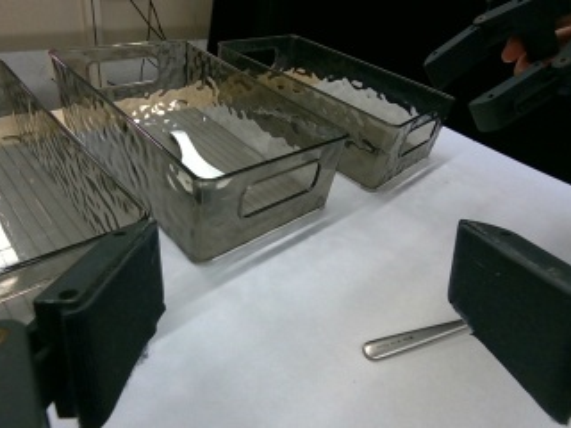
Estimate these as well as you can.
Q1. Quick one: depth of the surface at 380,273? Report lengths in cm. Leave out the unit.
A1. 31.6

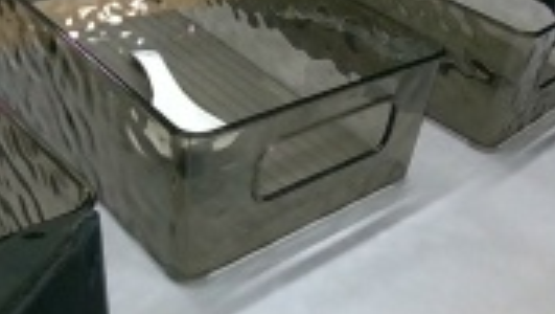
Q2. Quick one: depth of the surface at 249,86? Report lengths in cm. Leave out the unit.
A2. 42.7

